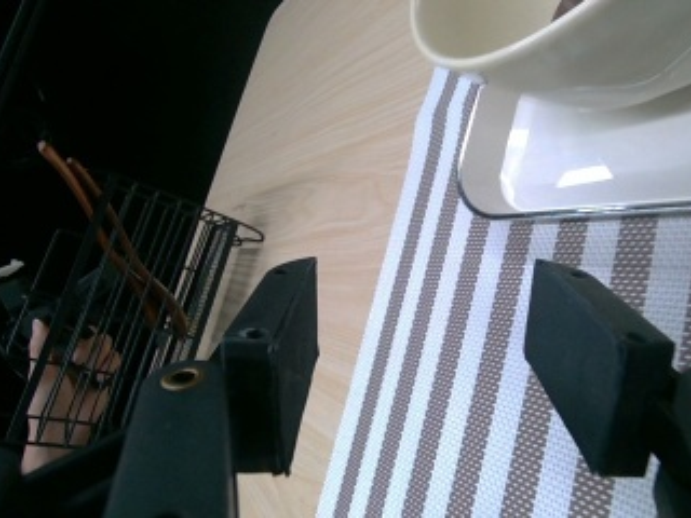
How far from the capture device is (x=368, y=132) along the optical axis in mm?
318

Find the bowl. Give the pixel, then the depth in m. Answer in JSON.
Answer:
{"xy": [592, 35], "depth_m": 0.097}

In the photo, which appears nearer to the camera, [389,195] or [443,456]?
[443,456]

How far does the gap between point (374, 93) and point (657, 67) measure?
0.787 ft

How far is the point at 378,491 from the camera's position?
199 mm

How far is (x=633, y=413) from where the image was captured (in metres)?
0.067

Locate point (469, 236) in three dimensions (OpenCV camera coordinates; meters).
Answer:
(0.054, -0.010, 0.200)

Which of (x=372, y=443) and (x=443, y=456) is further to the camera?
(x=372, y=443)

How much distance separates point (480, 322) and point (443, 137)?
0.351 ft

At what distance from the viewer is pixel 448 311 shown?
197mm

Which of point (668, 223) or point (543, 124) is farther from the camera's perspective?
point (543, 124)

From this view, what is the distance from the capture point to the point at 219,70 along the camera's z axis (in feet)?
4.015

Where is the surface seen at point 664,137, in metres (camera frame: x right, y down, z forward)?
(0.097, -0.037, 0.136)

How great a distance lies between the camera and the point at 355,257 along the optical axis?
0.280 m

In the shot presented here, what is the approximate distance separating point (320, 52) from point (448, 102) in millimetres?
262

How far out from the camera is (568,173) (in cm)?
16.3

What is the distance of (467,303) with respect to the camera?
0.189 m

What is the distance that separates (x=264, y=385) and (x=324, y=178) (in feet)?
0.969
